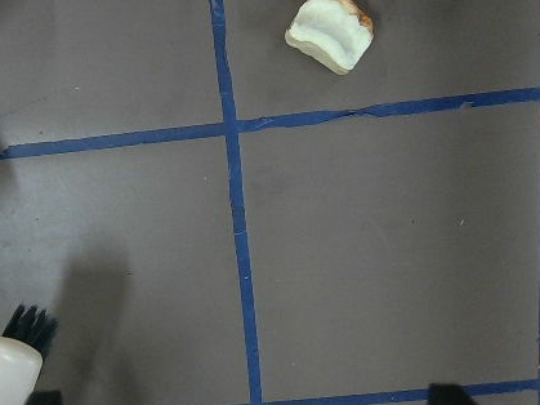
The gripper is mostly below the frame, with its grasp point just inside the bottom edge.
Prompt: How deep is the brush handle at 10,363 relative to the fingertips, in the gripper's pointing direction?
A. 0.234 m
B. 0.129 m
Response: A.

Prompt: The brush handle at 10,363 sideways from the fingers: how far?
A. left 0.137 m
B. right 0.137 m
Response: A.

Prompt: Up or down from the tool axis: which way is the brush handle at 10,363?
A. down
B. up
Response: A.

